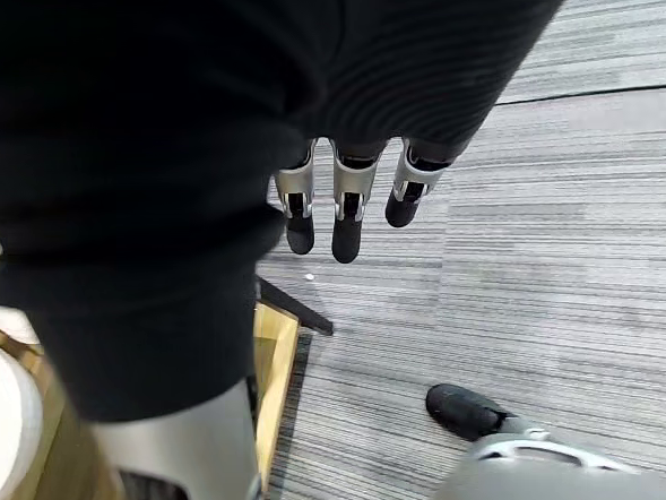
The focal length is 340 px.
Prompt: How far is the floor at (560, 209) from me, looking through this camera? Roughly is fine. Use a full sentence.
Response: The depth of the floor at (560, 209) is 23 inches.

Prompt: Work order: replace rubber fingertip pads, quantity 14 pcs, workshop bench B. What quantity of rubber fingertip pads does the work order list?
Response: 14 pcs

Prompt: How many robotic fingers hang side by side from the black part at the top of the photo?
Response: Three fingers

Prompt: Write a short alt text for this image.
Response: Robot hand over a grey striped floor.

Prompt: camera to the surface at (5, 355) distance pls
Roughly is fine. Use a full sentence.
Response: The distance between the lens and the surface at (5, 355) is 8 inches.

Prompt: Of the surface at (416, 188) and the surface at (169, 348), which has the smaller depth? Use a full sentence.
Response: Out of the surface at (416, 188) and the surface at (169, 348), closest to the camera is the surface at (169, 348).

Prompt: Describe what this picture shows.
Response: A close-up view of a black and silver robotic hand with dark-tipped fingers above a grey streaked floor, with a wooden-looking item at the lower left.

